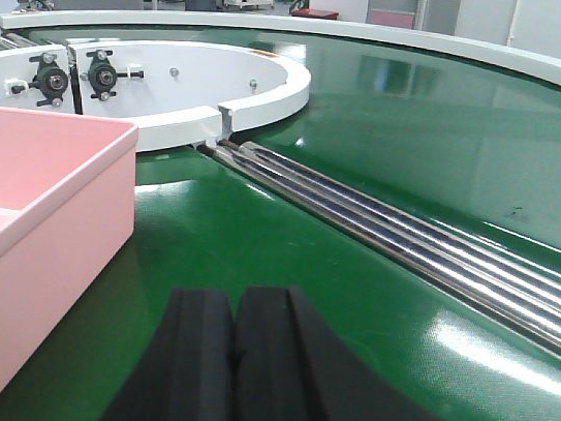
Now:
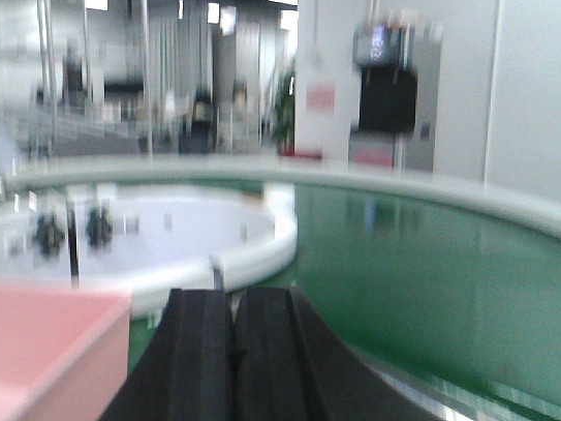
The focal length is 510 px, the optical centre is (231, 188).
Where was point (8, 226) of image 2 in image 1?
[8, 67]
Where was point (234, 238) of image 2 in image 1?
[242, 88]
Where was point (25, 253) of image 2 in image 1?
[26, 92]
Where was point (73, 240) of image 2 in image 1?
[76, 82]
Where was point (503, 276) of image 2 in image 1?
[515, 131]
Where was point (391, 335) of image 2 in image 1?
[394, 180]
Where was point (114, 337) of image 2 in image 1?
[117, 160]
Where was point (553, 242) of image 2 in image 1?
out of view
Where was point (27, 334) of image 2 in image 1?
[31, 158]
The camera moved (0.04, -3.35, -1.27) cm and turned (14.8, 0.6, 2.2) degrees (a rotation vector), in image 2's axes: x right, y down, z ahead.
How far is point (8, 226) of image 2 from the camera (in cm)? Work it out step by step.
Match in image 1: (8, 67)
Lens distortion: small
With the camera's turn undone = (8, 67) rotated by (-14.8, -0.6, -2.2) degrees = (5, 209)
Shift in y = 209 − 226 = -17 px
Pixels from centre = 209 − 188 = 21 px
Depth = (focal length × move down − pixels from centre × move ahead) / shift = (510 × (-3.35) − 21 × (-1.27)) / (-17) = (-1708.5 − (-26.67)) / (-17) = -1681.83 / (-17) = 98.9 cm
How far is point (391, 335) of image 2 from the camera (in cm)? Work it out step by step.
Match in image 1: (394, 180)
Lens distortion: small
With the camera's turn undone = (394, 180) rotated by (-14.8, -0.6, -2.2) degrees = (395, 308)
Shift in y = 308 − 335 = -27 px
Pixels from centre = 308 − 188 = 120 px
Depth = (focal length × move down − pixels from centre × move ahead) / shift = (510 × (-3.35) − 120 × (-1.27)) / (-27) = (-1708.5 − (-152.4)) / (-27) = -1556.1 / (-27) = 57.6 cm
